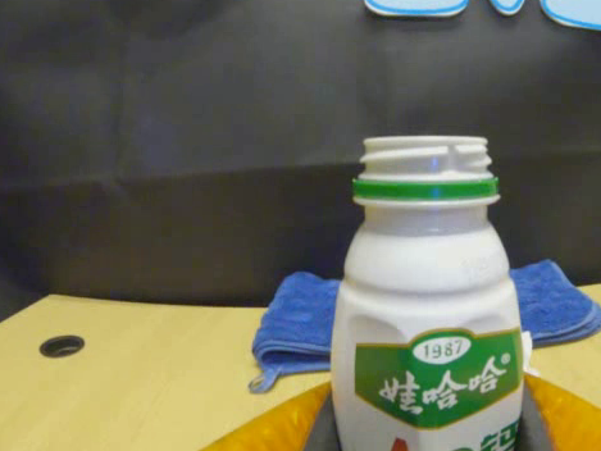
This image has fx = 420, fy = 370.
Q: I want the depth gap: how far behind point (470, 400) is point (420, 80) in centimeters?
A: 31.4
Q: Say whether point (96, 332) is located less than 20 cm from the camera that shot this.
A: No.
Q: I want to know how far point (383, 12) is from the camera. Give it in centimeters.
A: 38.6
